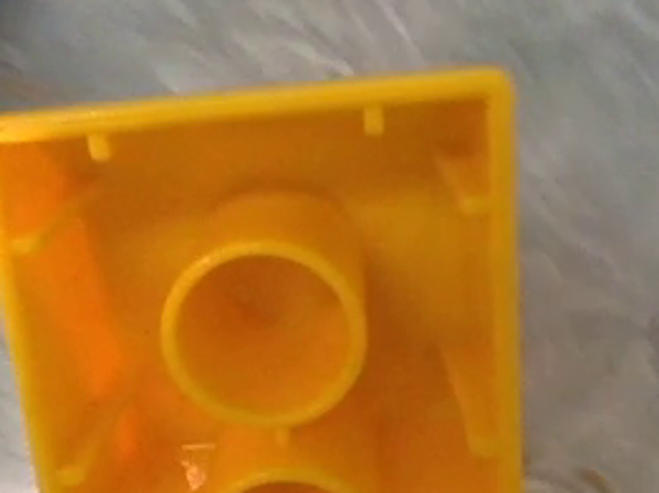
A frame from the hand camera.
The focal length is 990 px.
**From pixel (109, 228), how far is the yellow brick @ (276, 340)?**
1.4 centimeters.

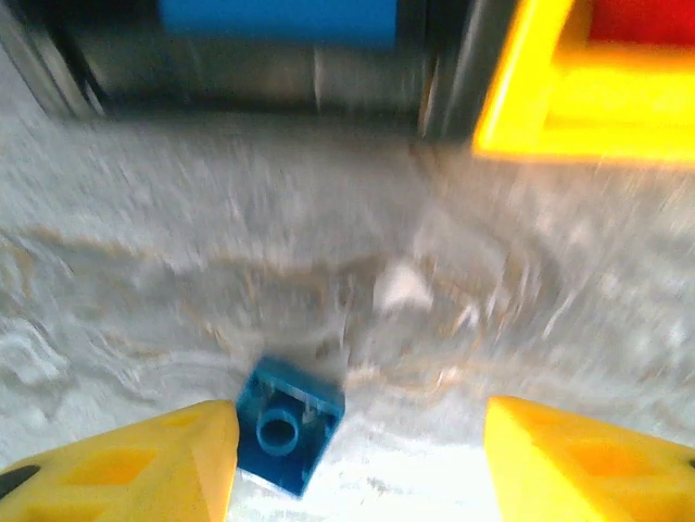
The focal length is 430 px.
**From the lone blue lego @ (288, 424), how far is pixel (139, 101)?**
10.6 centimeters.

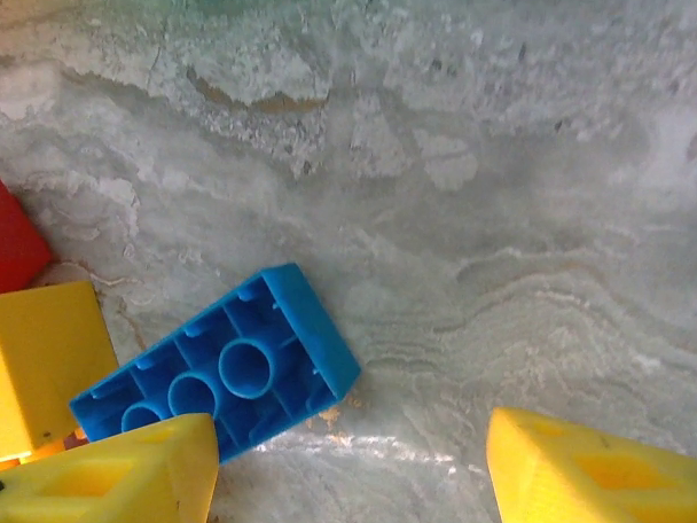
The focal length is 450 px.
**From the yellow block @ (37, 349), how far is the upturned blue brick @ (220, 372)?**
5.2 centimeters.

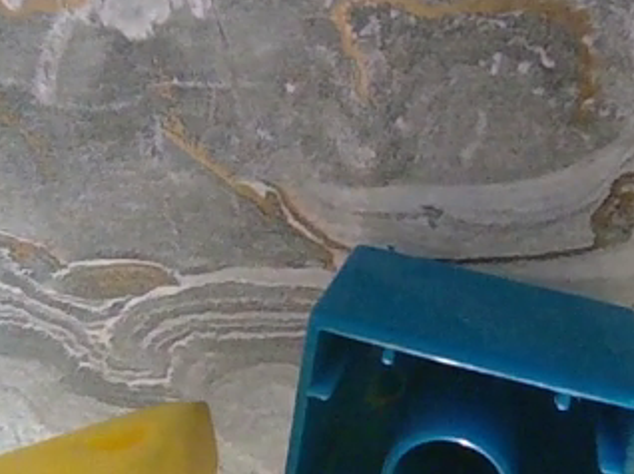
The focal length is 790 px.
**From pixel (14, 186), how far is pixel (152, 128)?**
2.2 centimeters.

